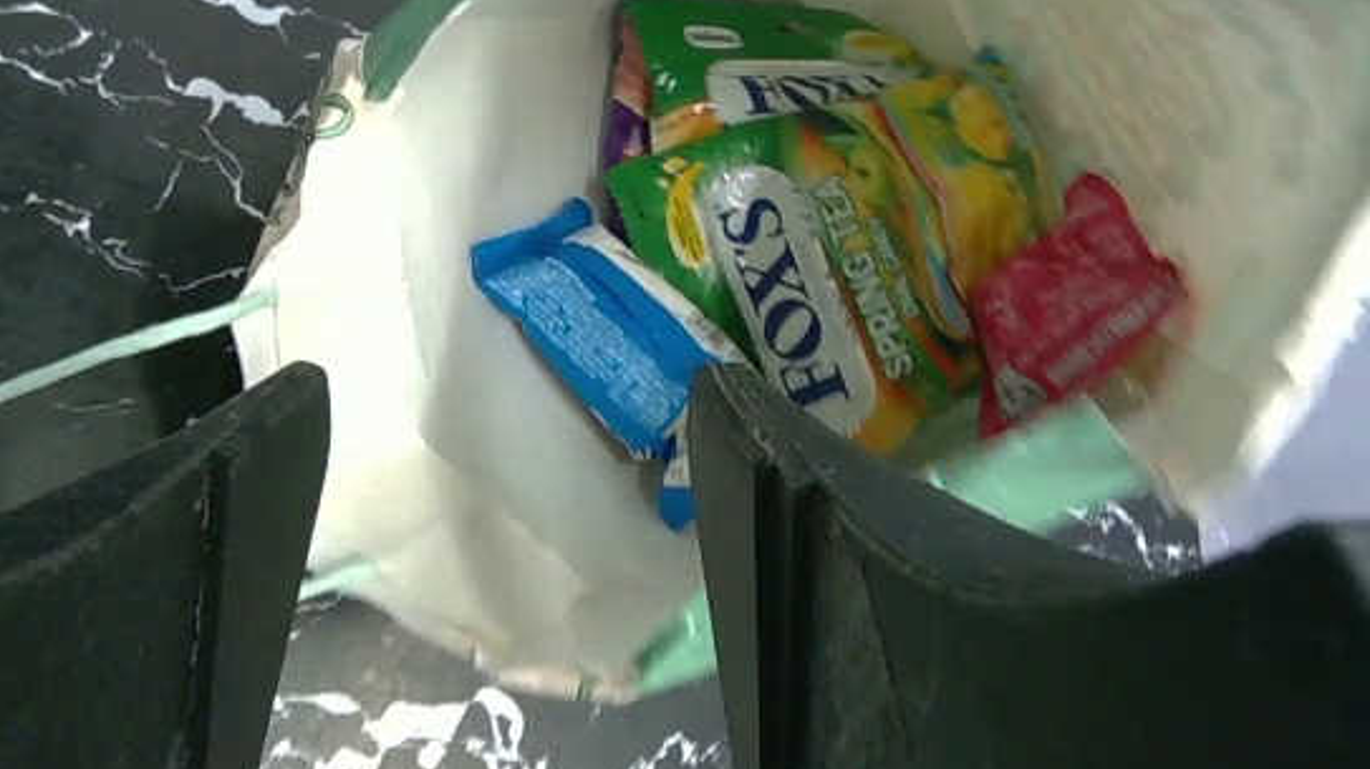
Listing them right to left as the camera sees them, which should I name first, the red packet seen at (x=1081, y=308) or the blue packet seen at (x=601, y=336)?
the red packet
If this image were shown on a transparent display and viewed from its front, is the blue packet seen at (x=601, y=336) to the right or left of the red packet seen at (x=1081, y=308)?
left
